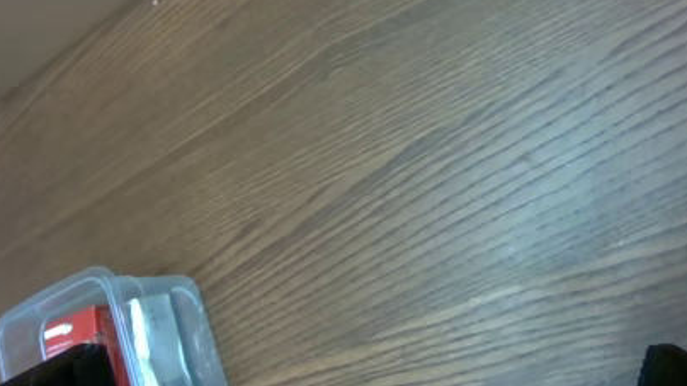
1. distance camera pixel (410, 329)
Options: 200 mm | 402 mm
402 mm
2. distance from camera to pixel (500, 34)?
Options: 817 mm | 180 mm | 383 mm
383 mm
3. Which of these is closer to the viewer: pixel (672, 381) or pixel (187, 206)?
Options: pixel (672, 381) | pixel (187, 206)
pixel (672, 381)
